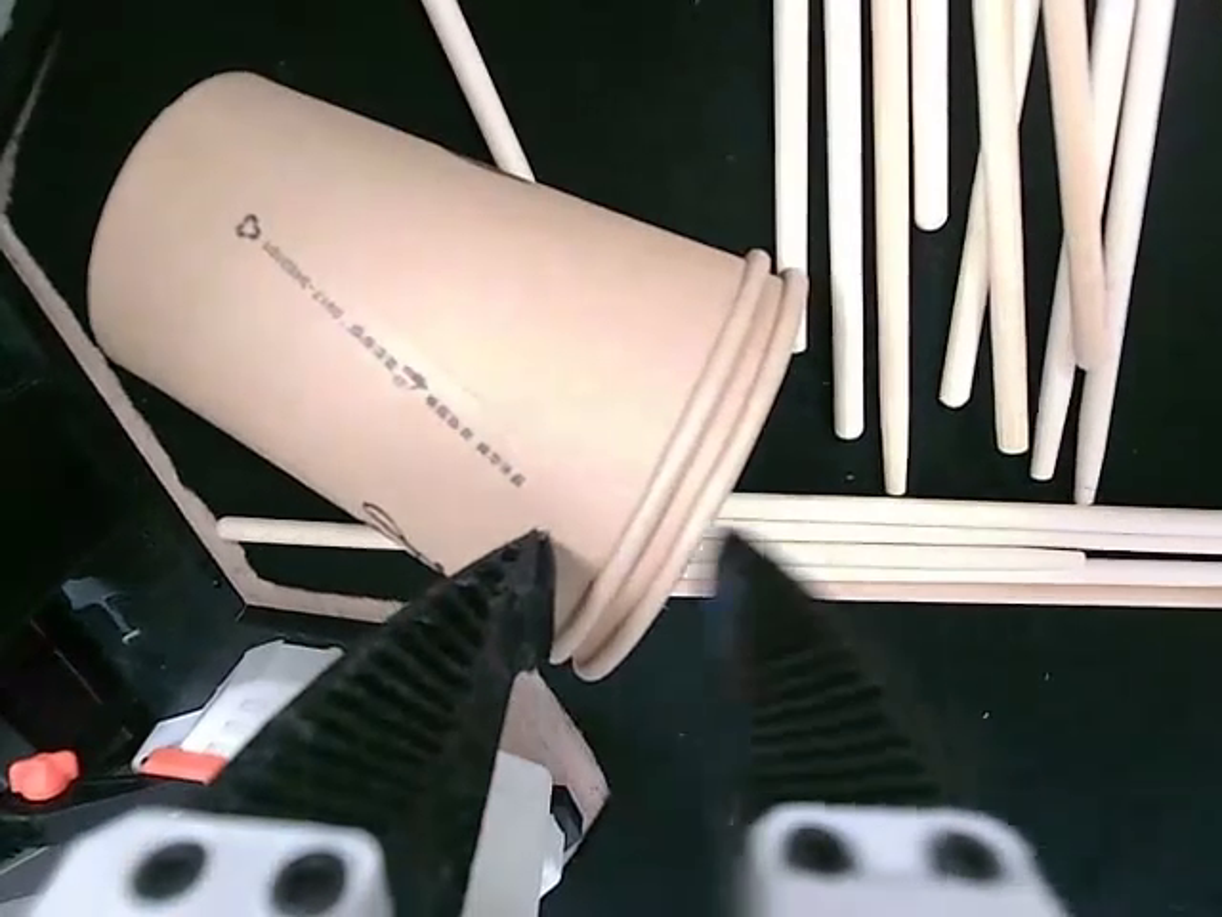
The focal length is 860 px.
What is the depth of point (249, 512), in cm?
19.8
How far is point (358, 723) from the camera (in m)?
0.095
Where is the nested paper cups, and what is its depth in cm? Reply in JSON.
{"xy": [422, 344], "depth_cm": 13.2}
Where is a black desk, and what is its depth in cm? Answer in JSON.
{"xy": [631, 79], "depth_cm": 15.2}
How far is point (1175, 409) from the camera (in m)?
0.176
